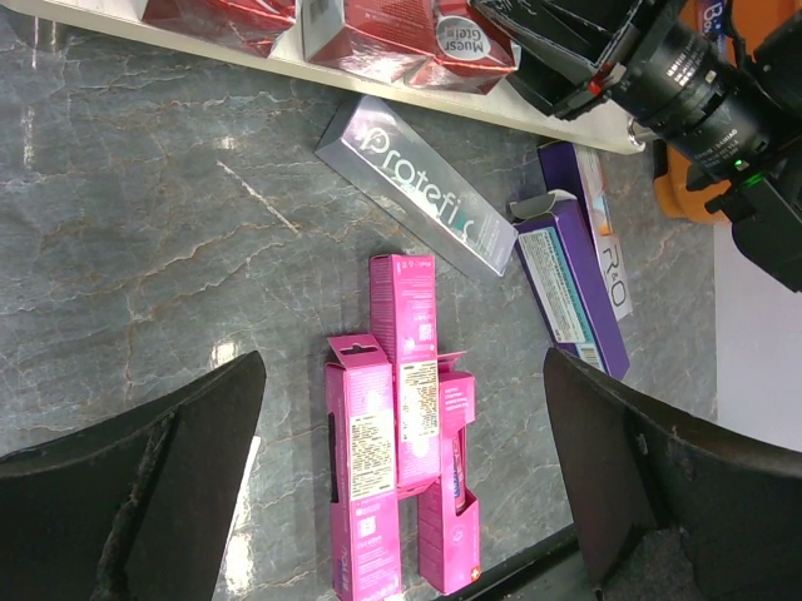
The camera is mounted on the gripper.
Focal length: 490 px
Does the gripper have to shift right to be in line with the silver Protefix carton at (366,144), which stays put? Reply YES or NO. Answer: NO
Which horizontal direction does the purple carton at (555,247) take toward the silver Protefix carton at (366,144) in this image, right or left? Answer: left
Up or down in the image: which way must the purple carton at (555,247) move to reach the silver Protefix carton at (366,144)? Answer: up
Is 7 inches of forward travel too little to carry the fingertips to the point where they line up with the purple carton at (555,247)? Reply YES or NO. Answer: YES
